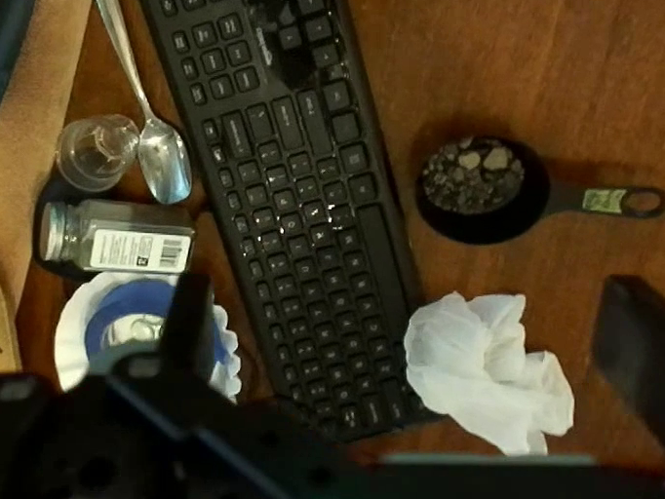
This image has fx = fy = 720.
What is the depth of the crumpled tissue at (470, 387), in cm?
55.7
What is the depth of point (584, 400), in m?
0.588
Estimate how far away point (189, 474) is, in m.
0.096
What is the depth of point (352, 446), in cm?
62.8
